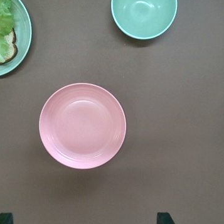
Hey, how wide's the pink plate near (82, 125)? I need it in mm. 198 mm
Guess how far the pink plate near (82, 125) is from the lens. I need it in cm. 57.3 cm
